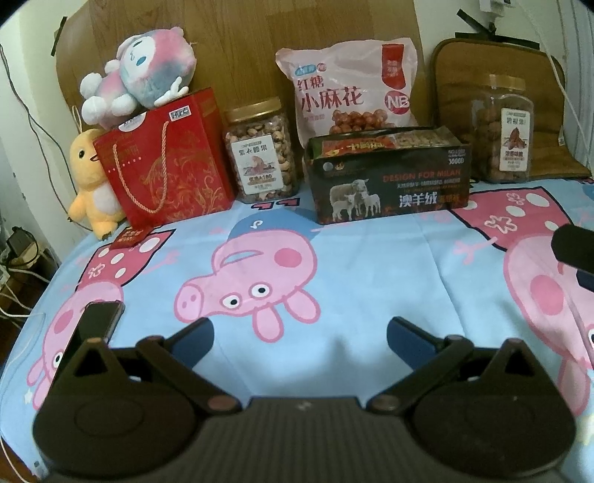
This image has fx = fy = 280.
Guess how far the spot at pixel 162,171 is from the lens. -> It's 37.4cm away.
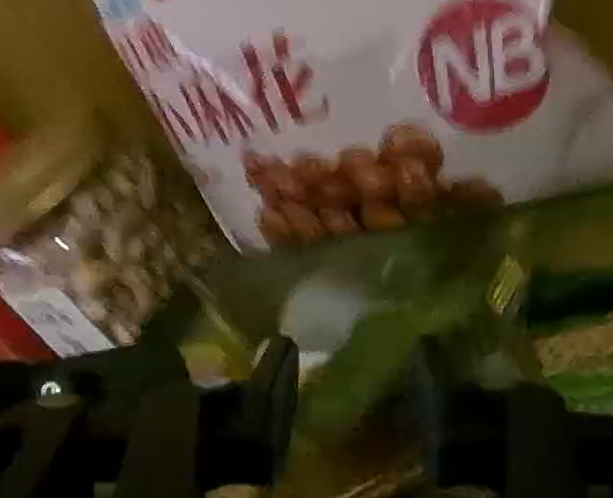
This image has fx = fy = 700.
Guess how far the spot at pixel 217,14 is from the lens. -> It's 26.1cm away.
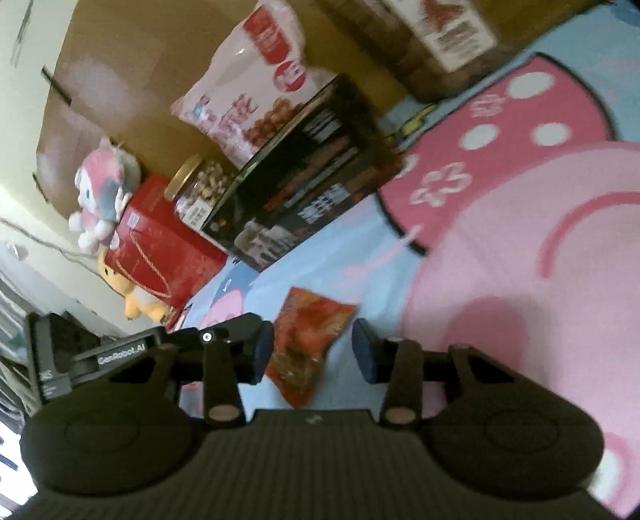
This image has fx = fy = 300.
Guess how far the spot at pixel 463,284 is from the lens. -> It's 12.6cm away.
